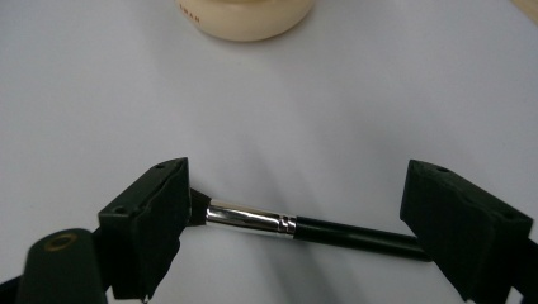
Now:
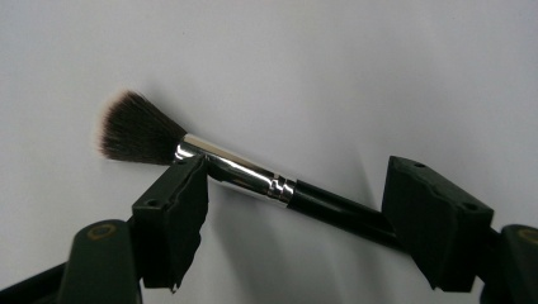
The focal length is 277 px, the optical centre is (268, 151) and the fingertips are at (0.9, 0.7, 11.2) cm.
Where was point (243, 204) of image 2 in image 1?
[261, 244]
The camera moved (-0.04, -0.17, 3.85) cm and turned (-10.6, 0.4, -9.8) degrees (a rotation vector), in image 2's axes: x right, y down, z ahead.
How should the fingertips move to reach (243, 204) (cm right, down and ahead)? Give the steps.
Match in image 1: (261, 244)
Lens distortion: small
Without the rotation = (261, 244) rotated by (10.6, -0.4, 9.8) degrees = (249, 187)
Parallax in y = 187 - 204 = -17 px
Pixels from centre = 187 - 151 = 36 px
Depth = (focal length · move down - pixels from centre · move ahead) / parallax = (277 · (-0.17) - 36 · 3.85) / (-17) = (-47.09 - 138.6) / (-17) = -185.69 / (-17) = 10.9 cm
Right of the camera = (x - centre x) · depth / focal length = (243 - 268) · 10.9 / 277 = -1.0 cm
Down from the camera = (y - centre y) · depth / focal length = (204 - 151) · 10.9 / 277 = 2.1 cm
Offset = (right, down, depth) - fingertips = (-1.0, 2.1, 10.9) - (0.9, 0.7, 11.2) = (-1.9, 1.4, -0.3) cm
Between the fingers? maybe
